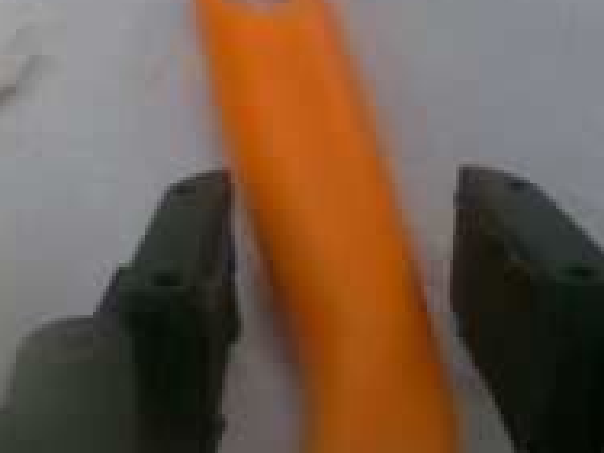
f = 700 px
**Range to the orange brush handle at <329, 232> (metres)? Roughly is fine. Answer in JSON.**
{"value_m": 0.09}

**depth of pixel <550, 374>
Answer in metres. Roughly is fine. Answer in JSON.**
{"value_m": 0.07}

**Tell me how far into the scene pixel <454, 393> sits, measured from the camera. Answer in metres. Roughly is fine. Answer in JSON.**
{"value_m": 0.10}

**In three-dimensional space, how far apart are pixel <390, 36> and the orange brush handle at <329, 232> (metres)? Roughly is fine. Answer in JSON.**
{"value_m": 0.06}

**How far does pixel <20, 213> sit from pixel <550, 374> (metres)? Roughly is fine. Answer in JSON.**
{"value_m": 0.09}

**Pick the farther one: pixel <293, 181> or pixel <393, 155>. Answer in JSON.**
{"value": "pixel <393, 155>"}

